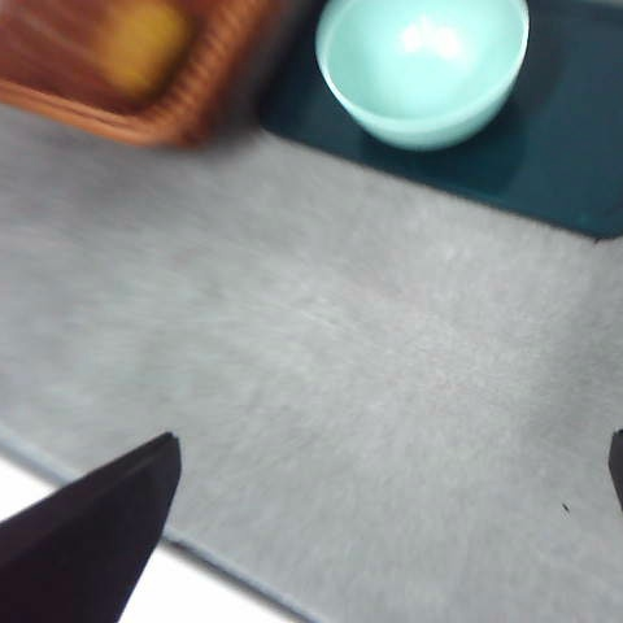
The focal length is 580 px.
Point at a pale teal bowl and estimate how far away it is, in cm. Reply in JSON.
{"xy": [423, 70], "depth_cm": 38.3}
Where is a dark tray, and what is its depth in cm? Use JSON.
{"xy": [575, 149], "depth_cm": 35.5}
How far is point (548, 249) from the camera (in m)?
0.34
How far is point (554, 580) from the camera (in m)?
0.29
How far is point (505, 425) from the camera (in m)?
0.32
